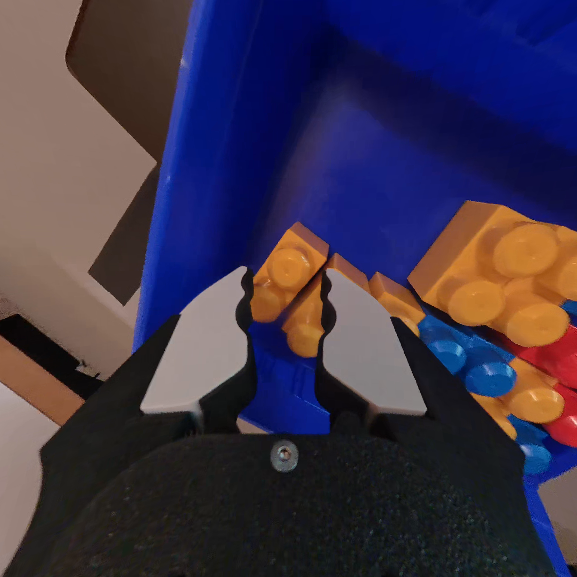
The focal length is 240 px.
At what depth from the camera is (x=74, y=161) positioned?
0.204m

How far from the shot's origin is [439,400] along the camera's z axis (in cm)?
6.4

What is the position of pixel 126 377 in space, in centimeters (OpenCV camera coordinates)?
(-4.6, 2.5, 6.8)

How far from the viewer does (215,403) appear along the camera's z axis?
0.065m

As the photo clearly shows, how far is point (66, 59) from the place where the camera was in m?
0.174

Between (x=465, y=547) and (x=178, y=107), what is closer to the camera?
(x=465, y=547)

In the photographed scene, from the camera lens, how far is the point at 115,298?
0.257m

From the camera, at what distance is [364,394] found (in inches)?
2.55

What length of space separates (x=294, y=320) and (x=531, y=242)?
5.03 inches

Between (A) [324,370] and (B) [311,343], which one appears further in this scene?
(B) [311,343]

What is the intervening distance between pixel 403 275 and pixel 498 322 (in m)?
0.066

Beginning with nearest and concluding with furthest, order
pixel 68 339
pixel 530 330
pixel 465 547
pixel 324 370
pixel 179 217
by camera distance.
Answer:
1. pixel 465 547
2. pixel 324 370
3. pixel 179 217
4. pixel 530 330
5. pixel 68 339

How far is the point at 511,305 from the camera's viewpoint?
0.133m

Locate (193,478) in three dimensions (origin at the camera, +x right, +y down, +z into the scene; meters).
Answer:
(-0.018, 0.036, 0.045)

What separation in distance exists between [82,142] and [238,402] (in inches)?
9.78

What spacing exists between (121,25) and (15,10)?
0.267 ft

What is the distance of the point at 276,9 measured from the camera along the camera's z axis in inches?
3.68

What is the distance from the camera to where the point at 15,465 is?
32.7 cm

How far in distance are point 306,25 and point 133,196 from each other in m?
0.175

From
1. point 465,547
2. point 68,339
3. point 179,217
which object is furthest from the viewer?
point 68,339

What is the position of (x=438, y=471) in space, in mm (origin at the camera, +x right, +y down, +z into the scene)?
(30, 37, 49)

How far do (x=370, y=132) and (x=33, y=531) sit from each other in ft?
0.680
